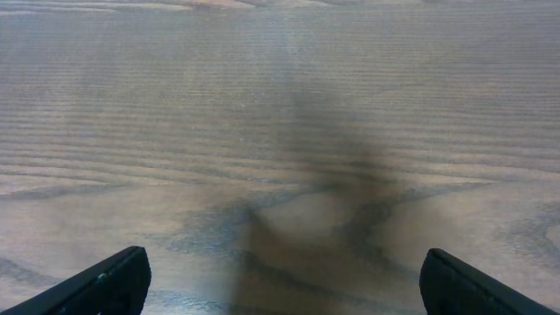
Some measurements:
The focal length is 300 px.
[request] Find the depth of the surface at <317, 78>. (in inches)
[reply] 9.4
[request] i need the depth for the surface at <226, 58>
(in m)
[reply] 0.253
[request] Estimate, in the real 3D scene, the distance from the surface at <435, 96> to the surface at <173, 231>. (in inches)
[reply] 8.5
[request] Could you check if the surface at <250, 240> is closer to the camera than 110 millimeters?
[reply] No
